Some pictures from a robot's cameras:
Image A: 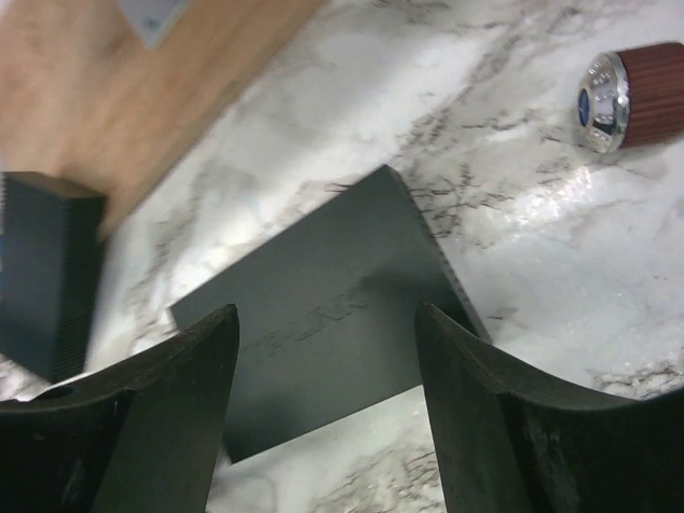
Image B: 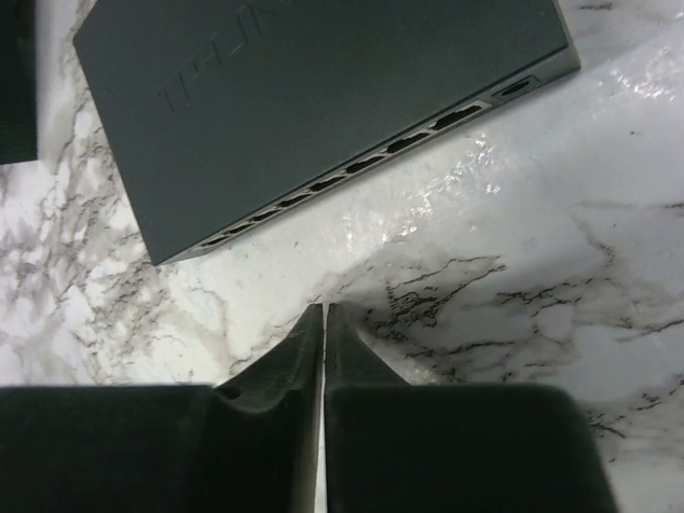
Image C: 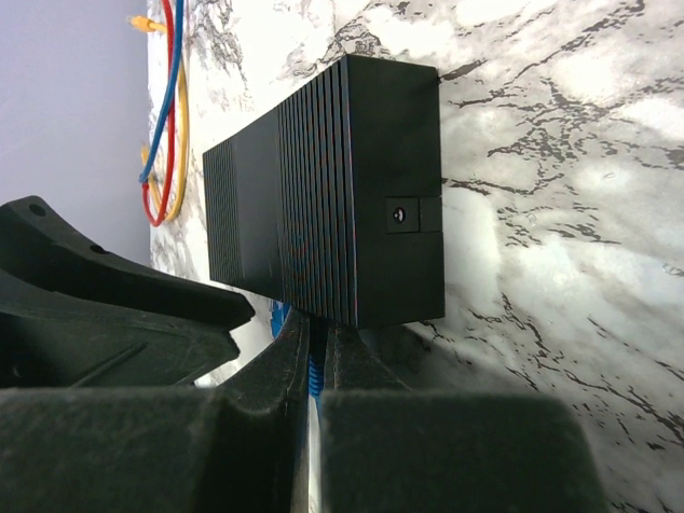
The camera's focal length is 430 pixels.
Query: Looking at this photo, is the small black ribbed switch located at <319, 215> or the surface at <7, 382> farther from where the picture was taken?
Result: the surface at <7, 382>
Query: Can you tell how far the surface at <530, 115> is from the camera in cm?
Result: ~8.9 centimetres
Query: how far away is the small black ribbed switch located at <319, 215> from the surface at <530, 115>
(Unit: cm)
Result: ~5.5 centimetres
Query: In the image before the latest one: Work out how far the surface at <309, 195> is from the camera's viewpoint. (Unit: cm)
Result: ~14.0 centimetres
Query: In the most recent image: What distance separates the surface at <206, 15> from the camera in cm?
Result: ~28.9 centimetres
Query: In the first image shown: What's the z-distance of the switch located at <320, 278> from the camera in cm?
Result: ~21.2 centimetres
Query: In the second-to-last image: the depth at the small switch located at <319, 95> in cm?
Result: ~11.1 centimetres
